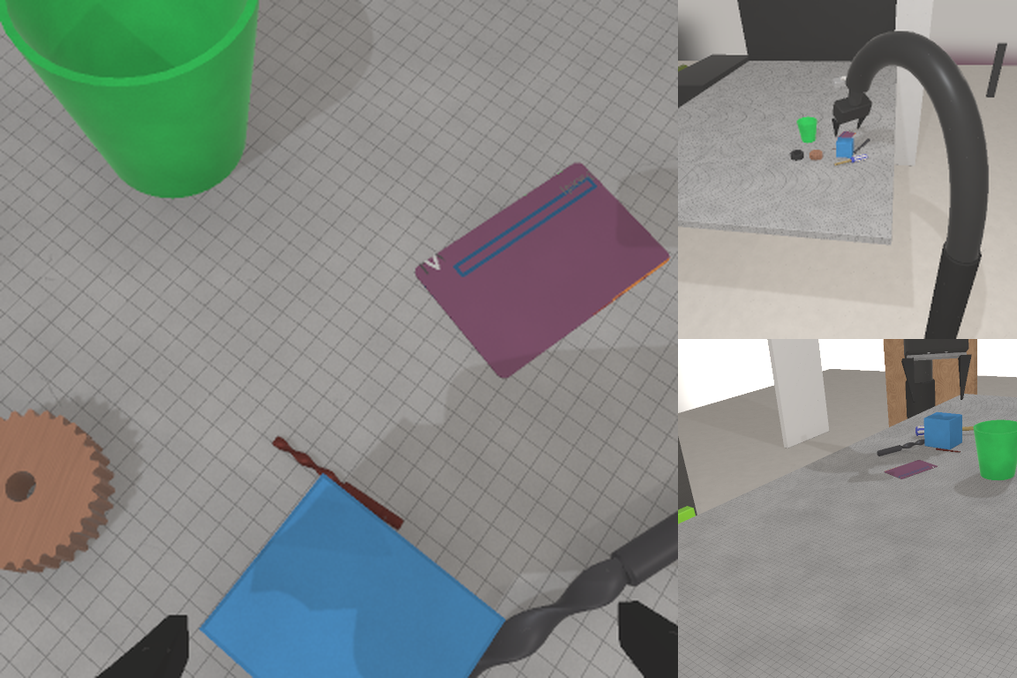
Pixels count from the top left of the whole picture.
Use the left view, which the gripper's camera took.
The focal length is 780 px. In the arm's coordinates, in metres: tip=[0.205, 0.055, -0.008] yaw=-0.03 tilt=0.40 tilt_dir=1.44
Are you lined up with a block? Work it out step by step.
Block: at (353, 623)
Where the gripper would land: (390, 627)
Gap right in the image: about -0.009 m
Gap up in the image: about 0.002 m
Image right, in the arm's axes = (cos(yaw), sin(yaw)) = (cos(-0.03), sin(-0.03)) = (1.000, -0.030)
Image up, in the arm's axes = (-sin(yaw), cos(yaw)) = (0.030, 1.000)
Move = gap right * image right + gap up * image up = -0.009 * (1.000, -0.030) + 0.002 * (0.030, 1.000) = (-0.009, 0.002) m
Target = tip + move = (0.205, 0.055) + (-0.009, 0.002) = (0.196, 0.057) m
Distance to move = sqrt((-0.009)^2 + 0.002^2) = 0.009 m
Lined up (within 0.02 m)? 0.009 < 0.02, so yes
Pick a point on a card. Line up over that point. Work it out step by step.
Card: at (540, 268)
Where the gripper would land: (390, 627)
Gap right in the image: about 0.069 m
Gap up in the image: about 0.125 m
Image right, in the arm's axes = (cos(yaw), sin(yaw)) = (cos(-0.03), sin(-0.03)) = (1.000, -0.030)
Image up, in the arm's axes = (-sin(yaw), cos(yaw)) = (0.030, 1.000)
Move = gap right * image right + gap up * image up = 0.069 * (1.000, -0.030) + 0.125 * (0.030, 1.000) = (0.073, 0.123) m
Target = tip + move = (0.205, 0.055) + (0.073, 0.123) = (0.278, 0.178) m
Distance to move = sqrt(0.073^2 + 0.123^2) = 0.143 m
Already lined up (within 0.02 m)? 0.143 >= 0.02, so no
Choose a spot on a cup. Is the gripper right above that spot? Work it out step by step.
Cup: at (137, 19)
Where the gripper would land: (390, 627)
Gap right in the image: about -0.083 m
Gap up in the image: about 0.217 m
Image right, in the arm's axes = (cos(yaw), sin(yaw)) = (cos(-0.03), sin(-0.03)) = (1.000, -0.030)
Image up, in the arm's axes = (-sin(yaw), cos(yaw)) = (0.030, 1.000)
Move = gap right * image right + gap up * image up = -0.083 * (1.000, -0.030) + 0.217 * (0.030, 1.000) = (-0.076, 0.219) m
Target = tip + move = (0.205, 0.055) + (-0.076, 0.219) = (0.129, 0.274) m
Distance to move = sqrt((-0.076)^2 + 0.219^2) = 0.232 m
Lined up (within 0.02 m)? 0.232 >= 0.02, so no
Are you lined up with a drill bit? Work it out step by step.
Drill bit: at (351, 488)
Where the gripper would land: (390, 627)
Gap right in the image: about -0.005 m
Gap up in the image: about 0.044 m
Image right, in the arm's axes = (cos(yaw), sin(yaw)) = (cos(-0.03), sin(-0.03)) = (1.000, -0.030)
Image up, in the arm's axes = (-sin(yaw), cos(yaw)) = (0.030, 1.000)
Move = gap right * image right + gap up * image up = -0.005 * (1.000, -0.030) + 0.044 * (0.030, 1.000) = (-0.004, 0.044) m
Target = tip + move = (0.205, 0.055) + (-0.004, 0.044) = (0.201, 0.099) m
Distance to move = sqrt((-0.004)^2 + 0.044^2) = 0.044 m
Lined up (within 0.02 m)? 0.044 >= 0.02, so no
